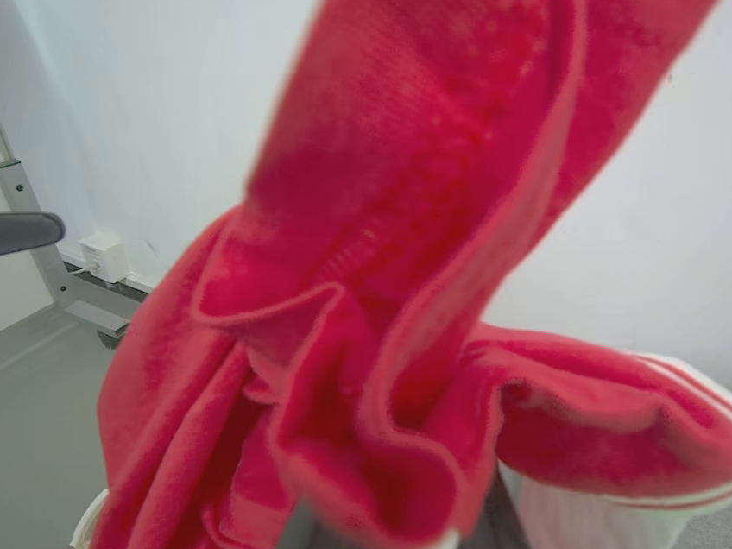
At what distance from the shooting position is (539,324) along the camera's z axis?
0.60 meters

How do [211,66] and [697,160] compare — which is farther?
[211,66]

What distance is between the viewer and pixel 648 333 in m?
0.53

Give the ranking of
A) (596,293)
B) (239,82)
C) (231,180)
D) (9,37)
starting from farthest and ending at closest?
1. (9,37)
2. (231,180)
3. (239,82)
4. (596,293)

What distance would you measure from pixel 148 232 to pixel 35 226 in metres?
0.89

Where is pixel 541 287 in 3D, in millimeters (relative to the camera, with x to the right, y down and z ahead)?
(248, 18, 576)

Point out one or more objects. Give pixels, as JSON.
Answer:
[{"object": "clothing", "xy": [381, 275]}]

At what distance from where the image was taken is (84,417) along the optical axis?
0.81 metres

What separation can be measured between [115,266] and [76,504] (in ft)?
1.78

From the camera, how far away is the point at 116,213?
3.235ft

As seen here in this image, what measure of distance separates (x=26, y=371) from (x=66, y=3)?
2.287 feet

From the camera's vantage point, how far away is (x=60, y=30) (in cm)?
79.5

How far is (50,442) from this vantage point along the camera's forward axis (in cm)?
76.1

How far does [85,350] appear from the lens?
3.147 ft

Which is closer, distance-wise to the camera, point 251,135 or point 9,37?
point 251,135

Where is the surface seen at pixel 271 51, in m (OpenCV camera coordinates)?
(-0.129, -0.305, 0.614)

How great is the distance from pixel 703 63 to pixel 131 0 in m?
0.78

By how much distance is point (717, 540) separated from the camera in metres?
0.25
